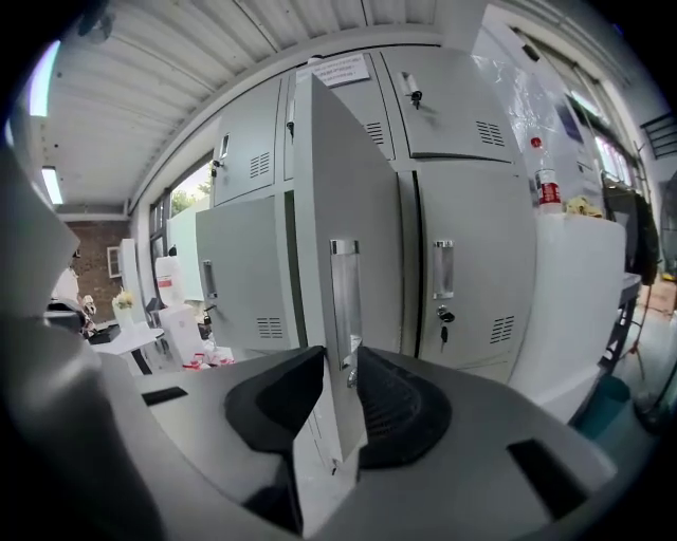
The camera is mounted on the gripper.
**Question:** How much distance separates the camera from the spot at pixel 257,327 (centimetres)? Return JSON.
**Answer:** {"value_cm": 41}

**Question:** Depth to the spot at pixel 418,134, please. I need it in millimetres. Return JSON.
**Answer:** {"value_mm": 262}

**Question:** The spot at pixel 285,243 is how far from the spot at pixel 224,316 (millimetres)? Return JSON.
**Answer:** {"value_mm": 290}

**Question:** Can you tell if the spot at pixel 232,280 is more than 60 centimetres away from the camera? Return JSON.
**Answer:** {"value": false}

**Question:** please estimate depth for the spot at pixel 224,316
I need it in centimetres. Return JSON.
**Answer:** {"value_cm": 40}

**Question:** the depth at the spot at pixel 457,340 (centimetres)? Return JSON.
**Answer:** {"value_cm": 28}

